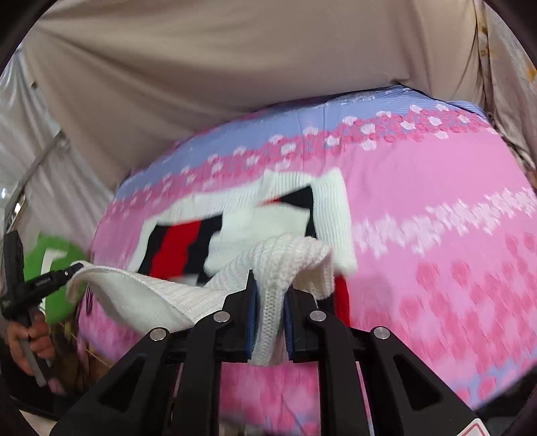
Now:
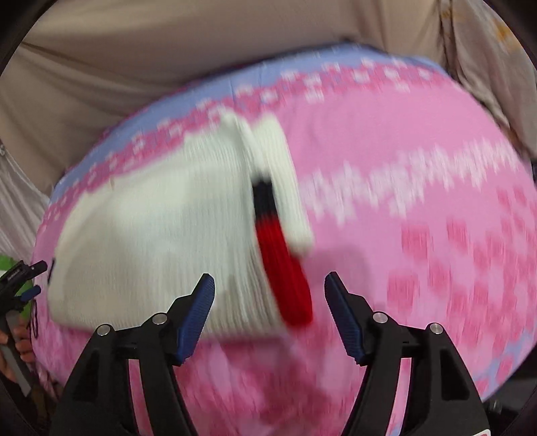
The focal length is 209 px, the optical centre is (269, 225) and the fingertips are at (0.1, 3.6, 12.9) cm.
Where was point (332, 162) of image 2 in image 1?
[377, 209]
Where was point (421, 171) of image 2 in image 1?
[442, 218]
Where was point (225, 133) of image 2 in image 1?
[299, 175]
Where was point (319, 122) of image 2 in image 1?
[371, 169]
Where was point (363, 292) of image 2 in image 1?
[385, 309]
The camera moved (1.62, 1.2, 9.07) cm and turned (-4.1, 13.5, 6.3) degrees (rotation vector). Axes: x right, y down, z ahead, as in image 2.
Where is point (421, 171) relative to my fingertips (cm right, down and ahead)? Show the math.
Match in image 1: (442, 218)
Lens distortion: too large to triangulate
Estimated depth ≈ 19.1 cm
Right of the camera ≈ 17.8 cm
Down from the camera ≈ -6.4 cm
From the fingertips = (right, down, depth) - fingertips = (17.8, -6.4, 19.1) - (0.1, 3.6, 12.9) = (17.7, -10.0, 6.2) cm
If I closed now, would that point be between the fingertips? no
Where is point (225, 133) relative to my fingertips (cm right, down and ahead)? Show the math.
Match in image 1: (299, 175)
Lens distortion: too large to triangulate
Estimated depth ≈ 27.9 cm
Right of the camera ≈ -6.5 cm
Down from the camera ≈ -13.4 cm
From the fingertips = (right, down, depth) - fingertips = (-6.5, -13.4, 27.9) - (0.1, 3.6, 12.9) = (-6.6, -17.0, 15.0) cm
If I closed now, would that point be between the fingertips? no
